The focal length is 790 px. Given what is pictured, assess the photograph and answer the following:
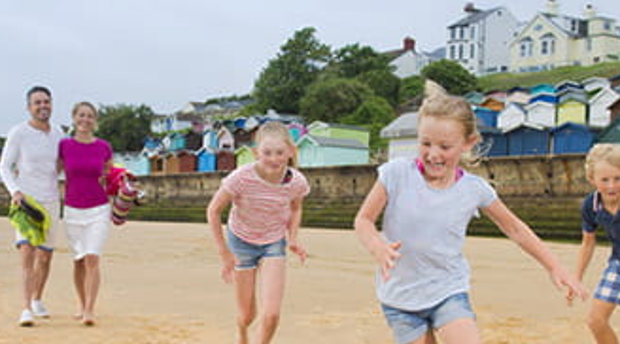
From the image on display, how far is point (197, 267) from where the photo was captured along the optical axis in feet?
48.4

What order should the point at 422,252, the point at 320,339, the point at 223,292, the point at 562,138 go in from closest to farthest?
1. the point at 422,252
2. the point at 320,339
3. the point at 223,292
4. the point at 562,138

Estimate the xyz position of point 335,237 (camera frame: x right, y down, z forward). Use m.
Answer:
(0.79, 2.10, 25.08)

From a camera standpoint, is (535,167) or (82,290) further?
(535,167)

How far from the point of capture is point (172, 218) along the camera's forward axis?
39.9 m

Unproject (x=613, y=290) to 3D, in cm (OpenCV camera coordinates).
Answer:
(211, 83, 555)

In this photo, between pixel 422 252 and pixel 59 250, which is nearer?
pixel 422 252

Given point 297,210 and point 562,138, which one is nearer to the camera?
point 297,210

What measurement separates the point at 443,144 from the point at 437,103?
0.21 m

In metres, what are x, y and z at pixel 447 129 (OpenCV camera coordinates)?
(0.61, -0.19, 3.63)

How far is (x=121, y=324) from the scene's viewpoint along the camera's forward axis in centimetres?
779

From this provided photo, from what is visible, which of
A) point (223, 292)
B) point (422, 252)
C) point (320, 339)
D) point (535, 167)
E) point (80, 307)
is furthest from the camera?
point (535, 167)

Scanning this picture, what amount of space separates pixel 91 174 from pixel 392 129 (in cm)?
3802

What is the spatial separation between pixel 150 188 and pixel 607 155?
45874mm

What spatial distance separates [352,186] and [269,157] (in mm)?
30170

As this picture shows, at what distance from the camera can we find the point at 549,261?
11.9 feet

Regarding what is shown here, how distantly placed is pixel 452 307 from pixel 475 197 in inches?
22.2

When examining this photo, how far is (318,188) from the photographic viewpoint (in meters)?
37.5

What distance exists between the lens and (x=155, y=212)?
1631 inches

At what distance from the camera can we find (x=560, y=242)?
23033 millimetres

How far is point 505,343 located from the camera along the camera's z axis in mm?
7178

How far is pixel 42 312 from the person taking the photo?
7910 millimetres

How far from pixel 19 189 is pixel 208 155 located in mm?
48462
